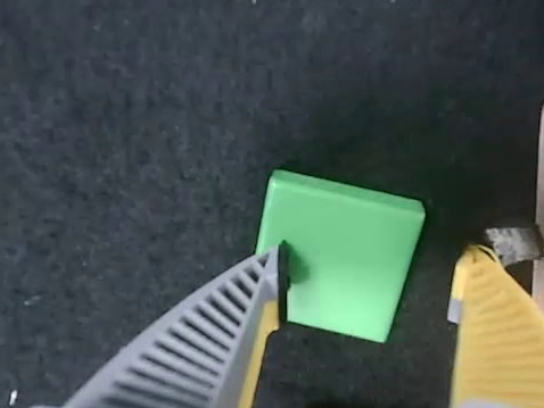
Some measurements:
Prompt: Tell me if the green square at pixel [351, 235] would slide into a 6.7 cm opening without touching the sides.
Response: yes

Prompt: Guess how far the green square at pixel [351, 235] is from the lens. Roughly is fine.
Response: 11 cm

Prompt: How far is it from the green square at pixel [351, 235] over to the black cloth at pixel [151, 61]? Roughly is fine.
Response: 6 cm

